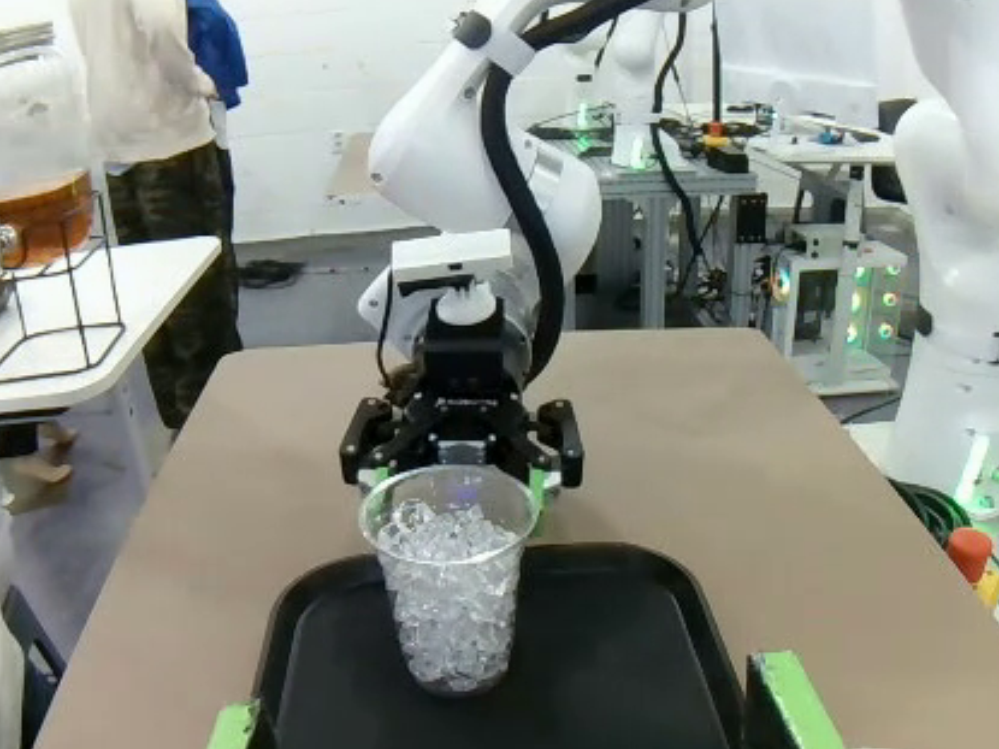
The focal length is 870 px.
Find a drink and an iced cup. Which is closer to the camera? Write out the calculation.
Drink: pixel (49, 215), depth ~ 77.8 cm
Iced cup: pixel (451, 528), depth ~ 45.6 cm
Compare the depths: 45.6 < 77.8
Closer to the camera: iced cup
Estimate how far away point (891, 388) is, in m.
2.762
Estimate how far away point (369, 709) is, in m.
0.460
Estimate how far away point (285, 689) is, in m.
0.470
